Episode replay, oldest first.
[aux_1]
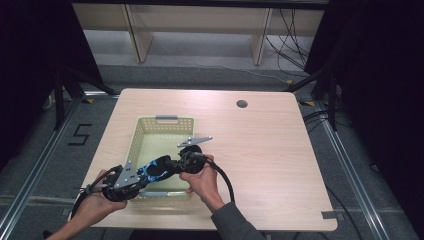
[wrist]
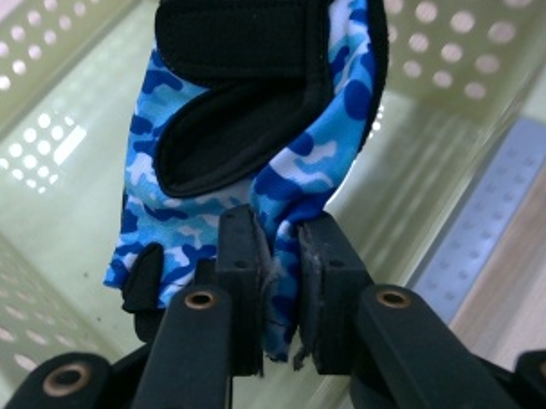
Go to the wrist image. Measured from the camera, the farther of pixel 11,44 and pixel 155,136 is pixel 11,44.
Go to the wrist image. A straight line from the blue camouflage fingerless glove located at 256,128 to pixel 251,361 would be 5.3 centimeters long.
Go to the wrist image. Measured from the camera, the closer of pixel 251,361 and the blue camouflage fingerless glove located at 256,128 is pixel 251,361.
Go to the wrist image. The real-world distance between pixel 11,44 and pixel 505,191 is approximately 28.5 centimeters.
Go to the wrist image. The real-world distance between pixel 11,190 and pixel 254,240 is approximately 21.8 centimeters.
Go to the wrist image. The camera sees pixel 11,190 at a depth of 23.3 centimeters.
